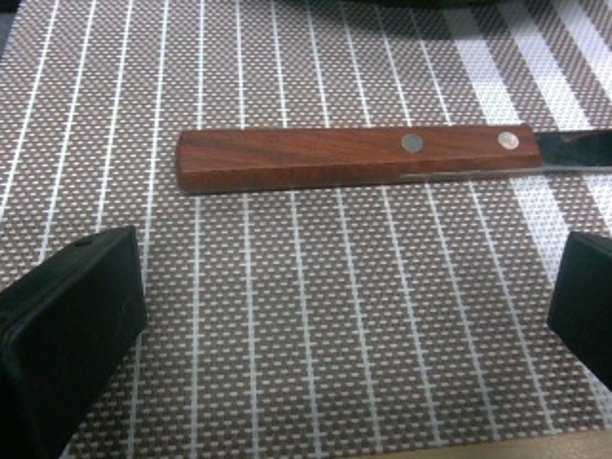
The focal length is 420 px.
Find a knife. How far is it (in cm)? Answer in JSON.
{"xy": [230, 159], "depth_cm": 10.7}
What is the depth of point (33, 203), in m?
0.11
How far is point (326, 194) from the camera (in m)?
0.12
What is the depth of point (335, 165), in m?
0.11
